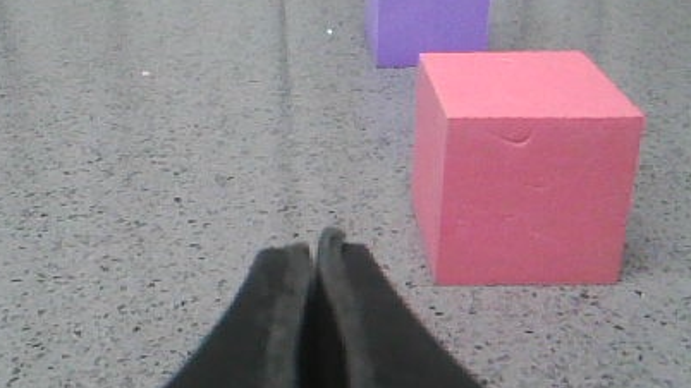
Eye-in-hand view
### Is the pink cube at <528, 136> thinner than 5 inches across? Return a boolean.
true

### To get the pink cube at <528, 136> to the horizontal middle of the wrist-camera image, which way does it need to be moved sideways?
left

